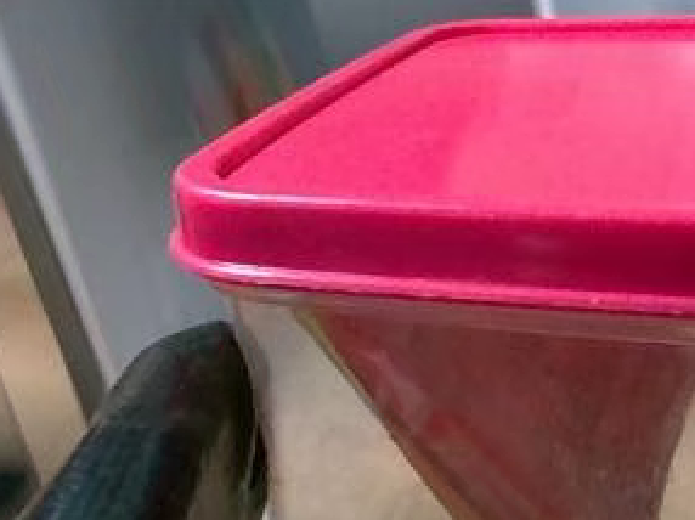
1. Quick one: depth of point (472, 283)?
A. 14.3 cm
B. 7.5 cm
B. 7.5 cm
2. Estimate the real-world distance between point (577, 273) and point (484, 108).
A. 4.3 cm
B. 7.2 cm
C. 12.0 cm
A. 4.3 cm
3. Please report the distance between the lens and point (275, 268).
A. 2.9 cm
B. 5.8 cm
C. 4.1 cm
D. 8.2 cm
D. 8.2 cm
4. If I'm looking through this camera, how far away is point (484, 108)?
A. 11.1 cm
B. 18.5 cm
A. 11.1 cm
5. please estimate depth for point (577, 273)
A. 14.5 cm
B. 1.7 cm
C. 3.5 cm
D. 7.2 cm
D. 7.2 cm
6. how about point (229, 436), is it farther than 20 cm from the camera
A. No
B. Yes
A. No
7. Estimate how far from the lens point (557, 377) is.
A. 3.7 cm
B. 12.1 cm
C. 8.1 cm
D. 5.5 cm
C. 8.1 cm
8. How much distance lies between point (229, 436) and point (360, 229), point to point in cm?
2.5 cm
